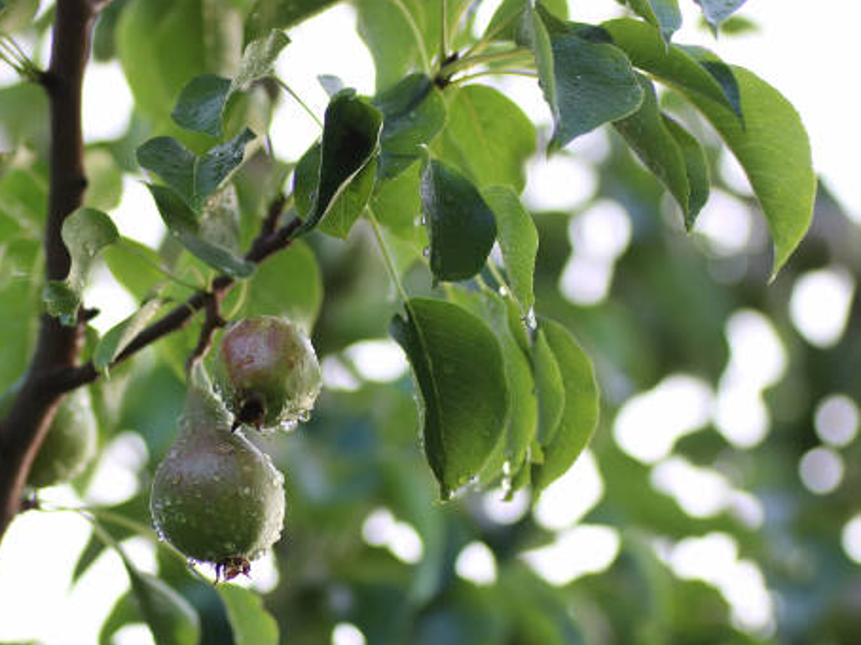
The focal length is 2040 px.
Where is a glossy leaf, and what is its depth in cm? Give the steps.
Position in the image: (454, 387)
Opposite edges: (439, 300), (471, 477)
Apparent size = √((471 - 439)² + (477 - 300)²) = 180 px
Real size ≈ 4.6 cm
Depth = focal length × real size / apparent size = 2040 × 4.6 / 180 = 52.1 cm
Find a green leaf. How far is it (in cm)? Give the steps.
Position in the image: (769, 158)
Opposite edges: (734, 67), (799, 243)
Apparent size = √((799 - 734)² + (243 - 67)²) = 188 px
Real size ≈ 5.1 cm
Depth = focal length × real size / apparent size = 2040 × 5.1 / 188 = 55.3 cm
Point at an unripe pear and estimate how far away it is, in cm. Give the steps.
Position in the image: (217, 490)
Opposite edges: (192, 386), (238, 573)
Apparent size = √((238 - 192)² + (573 - 386)²) = 193 px
Real size ≈ 4.9 cm
Depth = focal length × real size / apparent size = 2040 × 4.9 / 193 = 51.8 cm
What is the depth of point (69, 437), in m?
0.608
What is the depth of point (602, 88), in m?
0.493
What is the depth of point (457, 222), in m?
0.498
